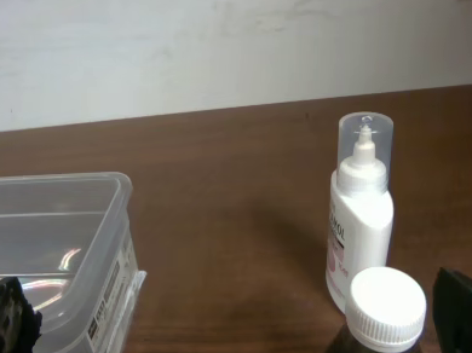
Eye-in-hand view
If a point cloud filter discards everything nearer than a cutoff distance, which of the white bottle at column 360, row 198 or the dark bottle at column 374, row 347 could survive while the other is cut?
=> The white bottle.
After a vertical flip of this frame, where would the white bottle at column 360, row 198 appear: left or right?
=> Right.
